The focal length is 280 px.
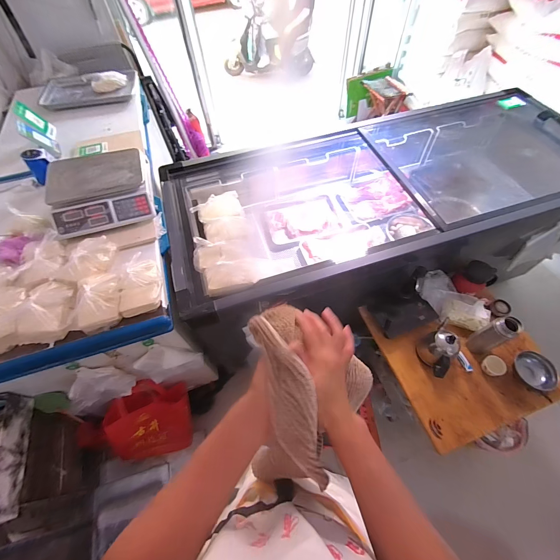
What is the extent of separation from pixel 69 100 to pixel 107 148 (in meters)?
0.657

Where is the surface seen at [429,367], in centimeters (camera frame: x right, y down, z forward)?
(61.6, 36.3, 115.1)

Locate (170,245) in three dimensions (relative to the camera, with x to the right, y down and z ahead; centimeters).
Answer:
(-41.5, -13.2, 105.6)

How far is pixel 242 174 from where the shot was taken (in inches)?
57.10

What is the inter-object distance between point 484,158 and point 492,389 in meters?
1.411

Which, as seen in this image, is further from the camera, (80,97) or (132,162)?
(80,97)

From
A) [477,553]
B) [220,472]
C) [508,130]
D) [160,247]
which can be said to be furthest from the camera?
[508,130]

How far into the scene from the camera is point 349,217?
62.88 inches

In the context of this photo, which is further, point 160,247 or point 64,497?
point 64,497

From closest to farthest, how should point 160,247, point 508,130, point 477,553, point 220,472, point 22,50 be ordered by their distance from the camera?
point 220,472 → point 160,247 → point 477,553 → point 508,130 → point 22,50

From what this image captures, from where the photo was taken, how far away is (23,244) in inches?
39.34

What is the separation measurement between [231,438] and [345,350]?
0.749 ft

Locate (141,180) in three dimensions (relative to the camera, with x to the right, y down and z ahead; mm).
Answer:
(-512, -368, 1032)

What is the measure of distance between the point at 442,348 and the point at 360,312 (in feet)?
1.166

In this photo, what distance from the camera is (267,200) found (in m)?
1.550

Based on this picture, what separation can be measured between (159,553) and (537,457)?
202.0cm

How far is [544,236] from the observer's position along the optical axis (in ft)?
4.653

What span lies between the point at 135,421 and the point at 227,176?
4.043 feet

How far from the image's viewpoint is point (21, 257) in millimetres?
957

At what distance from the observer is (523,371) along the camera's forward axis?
1.179 meters

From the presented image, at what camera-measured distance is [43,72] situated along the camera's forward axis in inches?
74.53

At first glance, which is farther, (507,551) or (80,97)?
(80,97)

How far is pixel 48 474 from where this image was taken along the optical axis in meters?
1.093
